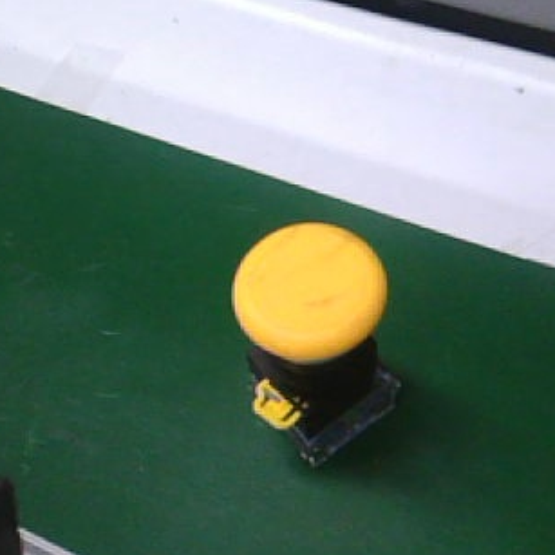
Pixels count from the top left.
Question: will need to grip the yellow cap, how wide is it
Answer: Looks like 3.5 cm.

Question: Estimate depth: the yellow cap.
Answer: Around 20.1 cm.

